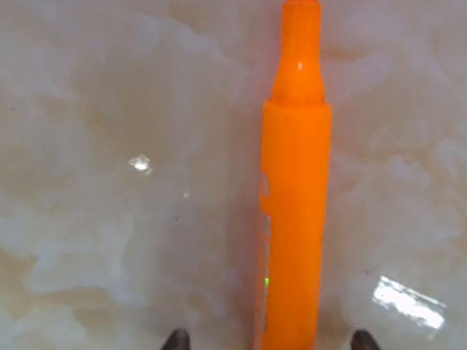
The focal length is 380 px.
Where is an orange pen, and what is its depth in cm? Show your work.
Position in the image: (294, 112)
Opposite edges: (260, 214), (324, 218)
Span in the image = √((324 − 260)² + (218 − 214)²) = 64 px
Physical span ≈ 1.4 cm
Depth = focal length × physical span ÷ span in the image = 380 × 1.4 ÷ 64 = 8.3 cm
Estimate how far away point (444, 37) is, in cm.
8.4
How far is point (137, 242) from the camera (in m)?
0.099
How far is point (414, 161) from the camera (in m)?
0.091
